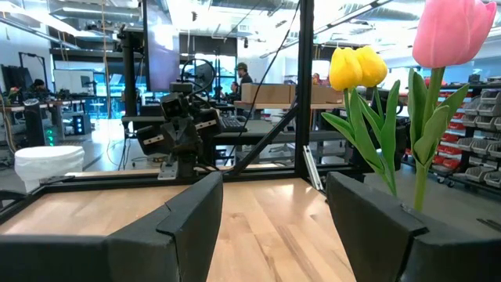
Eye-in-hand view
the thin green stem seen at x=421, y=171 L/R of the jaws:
right
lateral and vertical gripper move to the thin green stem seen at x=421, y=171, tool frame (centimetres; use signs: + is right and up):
(+15, -5)
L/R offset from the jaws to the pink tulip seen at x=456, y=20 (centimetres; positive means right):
+12
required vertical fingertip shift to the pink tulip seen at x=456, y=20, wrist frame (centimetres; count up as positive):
+7
